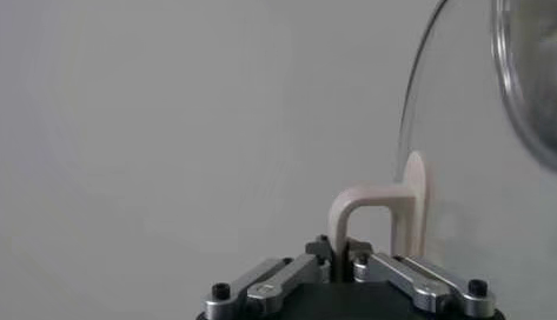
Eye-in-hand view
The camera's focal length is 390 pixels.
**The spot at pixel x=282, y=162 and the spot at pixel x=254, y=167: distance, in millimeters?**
44

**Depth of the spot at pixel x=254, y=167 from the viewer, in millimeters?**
607

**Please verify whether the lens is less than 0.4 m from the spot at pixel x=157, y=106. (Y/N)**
N.

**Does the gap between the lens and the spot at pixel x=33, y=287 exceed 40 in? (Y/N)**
N.

